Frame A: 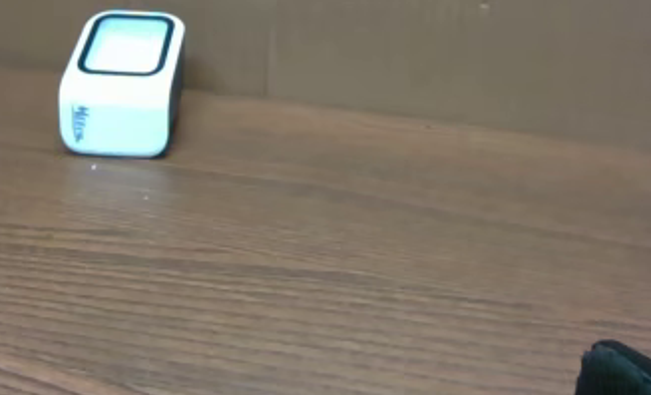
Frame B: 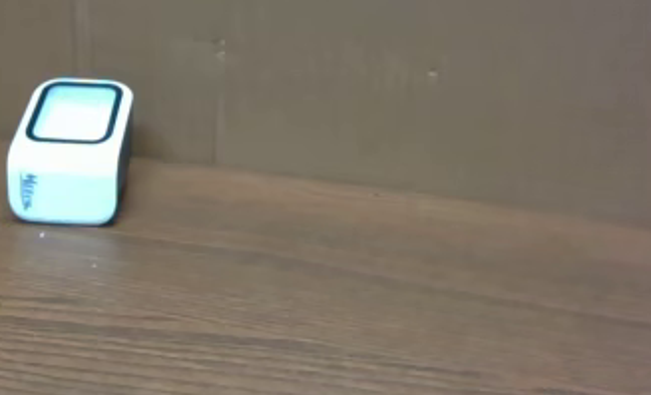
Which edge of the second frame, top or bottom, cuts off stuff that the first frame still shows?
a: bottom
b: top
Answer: a
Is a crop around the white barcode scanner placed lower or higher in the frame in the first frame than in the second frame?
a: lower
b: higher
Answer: b
